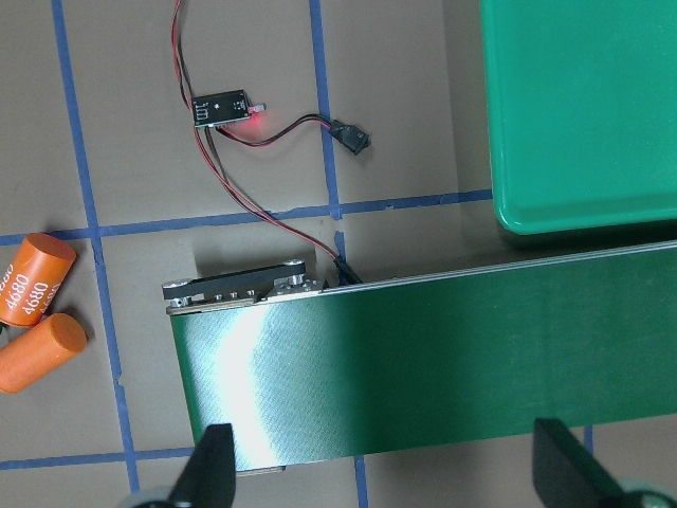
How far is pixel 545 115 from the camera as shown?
465 mm

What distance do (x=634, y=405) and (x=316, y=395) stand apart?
282mm

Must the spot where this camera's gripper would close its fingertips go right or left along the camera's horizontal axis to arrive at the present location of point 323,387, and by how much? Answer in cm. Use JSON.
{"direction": "left", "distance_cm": 2.9}

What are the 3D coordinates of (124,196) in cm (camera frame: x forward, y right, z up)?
(48.3, -21.6, 5.6)

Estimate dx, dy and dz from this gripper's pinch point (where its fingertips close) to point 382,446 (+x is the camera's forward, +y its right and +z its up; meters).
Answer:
(0.272, 0.023, -0.112)

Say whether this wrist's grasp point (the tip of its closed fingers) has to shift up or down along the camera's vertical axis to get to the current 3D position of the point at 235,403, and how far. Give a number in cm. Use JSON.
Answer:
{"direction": "down", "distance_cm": 7.2}

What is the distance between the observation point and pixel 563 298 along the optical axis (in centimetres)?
42.2

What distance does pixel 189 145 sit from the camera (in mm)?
475

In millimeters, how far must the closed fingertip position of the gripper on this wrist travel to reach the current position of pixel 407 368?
271

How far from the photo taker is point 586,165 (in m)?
0.471

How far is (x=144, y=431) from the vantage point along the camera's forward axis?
517 millimetres

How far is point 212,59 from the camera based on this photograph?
0.464 meters

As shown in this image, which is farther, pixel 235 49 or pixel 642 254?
pixel 235 49

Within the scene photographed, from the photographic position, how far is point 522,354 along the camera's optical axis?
1.396 feet

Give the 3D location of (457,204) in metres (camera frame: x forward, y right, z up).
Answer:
(0.481, 0.112, 0.048)

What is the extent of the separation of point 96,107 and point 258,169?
6.54 inches

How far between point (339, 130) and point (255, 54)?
0.108 m

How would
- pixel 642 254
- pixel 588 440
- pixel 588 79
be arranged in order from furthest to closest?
1. pixel 588 440
2. pixel 588 79
3. pixel 642 254

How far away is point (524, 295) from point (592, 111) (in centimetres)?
19.5

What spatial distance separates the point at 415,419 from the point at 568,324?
157 millimetres

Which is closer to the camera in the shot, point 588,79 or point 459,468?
point 588,79

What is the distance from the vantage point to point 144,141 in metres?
0.475

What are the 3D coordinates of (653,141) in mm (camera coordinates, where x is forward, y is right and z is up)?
(467, 297, 107)

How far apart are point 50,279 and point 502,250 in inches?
17.35

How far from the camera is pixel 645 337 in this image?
1.400ft

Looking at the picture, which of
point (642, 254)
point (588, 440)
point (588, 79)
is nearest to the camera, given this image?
point (642, 254)

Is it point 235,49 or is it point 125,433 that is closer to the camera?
point 235,49
